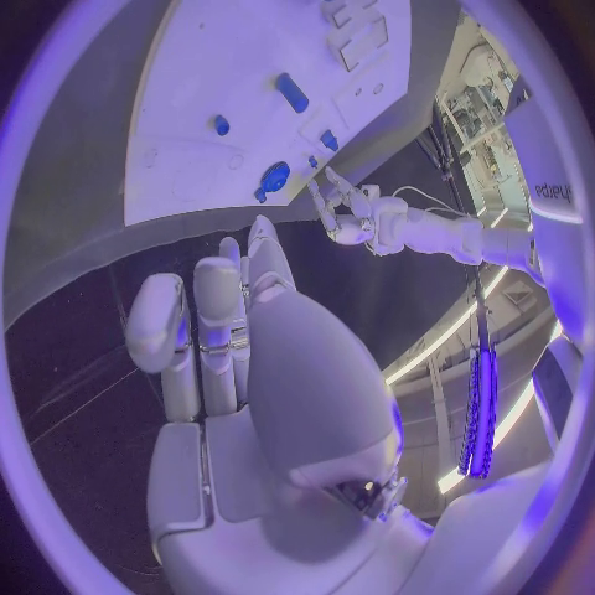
<question>Is pixel (382, 288) more than 200 cm from where the picture was taken? True or false?</question>
<answer>false</answer>
<question>Camera-to-pixel (418, 371) range?</question>
<answer>roughly 235.2 cm</answer>
<question>How far is it from pixel (429, 299) over to pixel (210, 171)?</question>
<answer>roughly 117.6 cm</answer>
<question>Estimate how far from the lens pixel (210, 171) is.</question>
<answer>roughly 19.4 cm</answer>
<question>Which sits further from the lens, pixel (429, 299) or pixel (360, 127)?</question>
<answer>pixel (429, 299)</answer>
<question>For this image, determine the depth of pixel (189, 223).</question>
<answer>roughly 25.8 cm</answer>
<question>what is distance of pixel (207, 163) to the camera</question>
<answer>roughly 17.7 cm</answer>
<question>If you stretched a string from pixel (207, 163) straight to pixel (382, 288), how long would it be?</question>
<answer>roughly 96.2 cm</answer>
